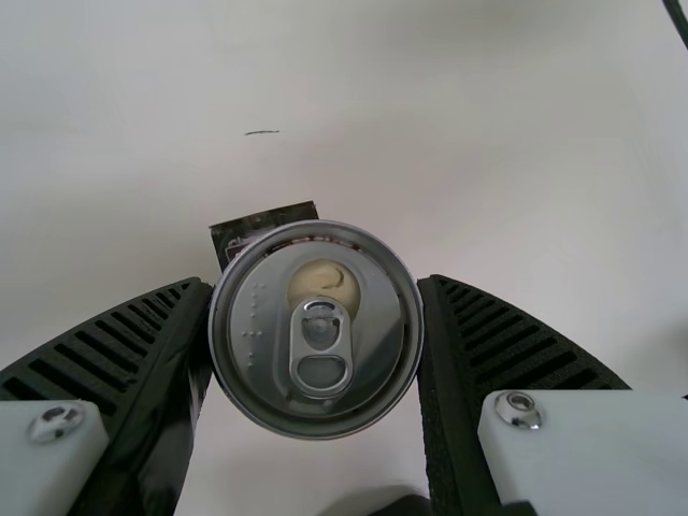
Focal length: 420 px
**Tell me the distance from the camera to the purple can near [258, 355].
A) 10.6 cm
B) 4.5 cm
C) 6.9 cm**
A

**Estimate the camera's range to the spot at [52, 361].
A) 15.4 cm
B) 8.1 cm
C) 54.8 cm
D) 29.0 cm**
B

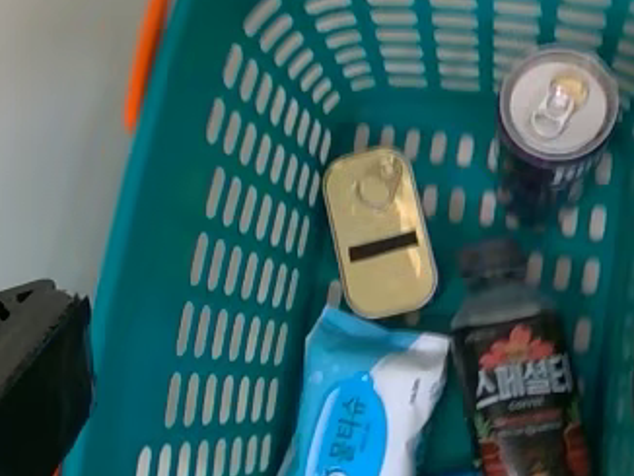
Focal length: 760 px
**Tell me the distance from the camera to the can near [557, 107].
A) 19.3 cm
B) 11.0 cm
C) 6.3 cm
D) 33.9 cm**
D

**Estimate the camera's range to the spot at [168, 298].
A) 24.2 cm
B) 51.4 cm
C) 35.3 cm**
C

